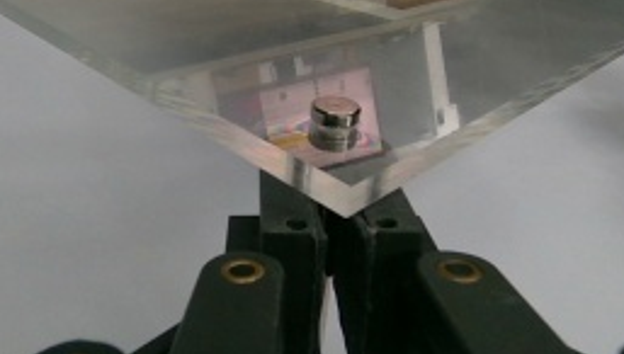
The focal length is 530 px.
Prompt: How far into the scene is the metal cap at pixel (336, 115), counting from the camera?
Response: About 3.6 in.

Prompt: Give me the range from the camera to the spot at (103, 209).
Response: About 6.5 in.

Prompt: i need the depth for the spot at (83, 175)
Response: Somewhere near 6.7 in.

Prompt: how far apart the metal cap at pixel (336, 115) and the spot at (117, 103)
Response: About 5.3 in apart.

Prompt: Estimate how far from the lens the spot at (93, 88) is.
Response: About 7.8 in.

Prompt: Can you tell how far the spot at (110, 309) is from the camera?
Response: I'd say 5.8 in.

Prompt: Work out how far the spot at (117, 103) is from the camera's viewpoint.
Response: 7.8 in from the camera.

